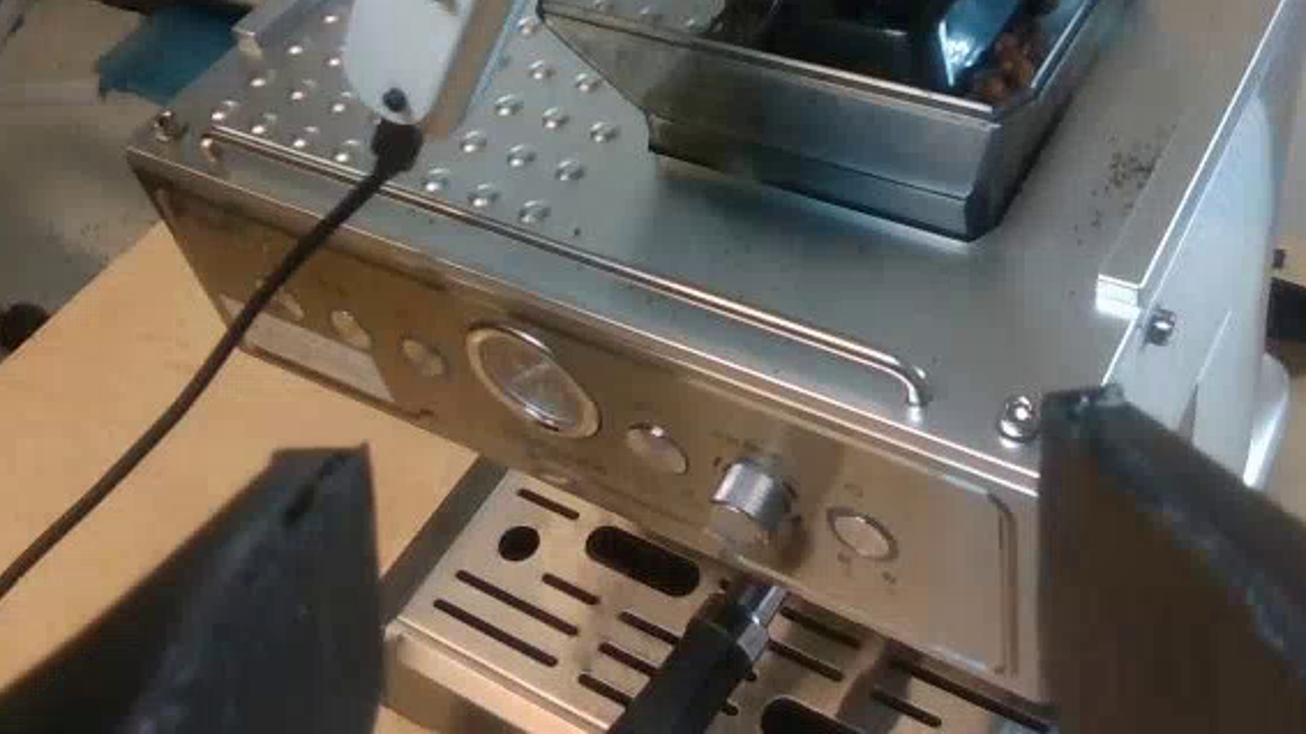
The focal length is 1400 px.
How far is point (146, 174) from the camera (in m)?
0.451
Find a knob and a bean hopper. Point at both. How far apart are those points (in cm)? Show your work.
Knob: at (751, 502), depth ≈ 36.5 cm
Bean hopper: at (873, 135), depth ≈ 34.0 cm
Offset in the image plane ≈ 9.8 cm
Depth offset = 36.5 - 34.0 = 2.5 cm
Total distance = sqrt(offset in the image plane^2 + depth offset^2) = sqrt(9.8^2 + 2.5^2) = 10.1 cm
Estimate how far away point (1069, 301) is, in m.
0.338
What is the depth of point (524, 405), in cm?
41.7
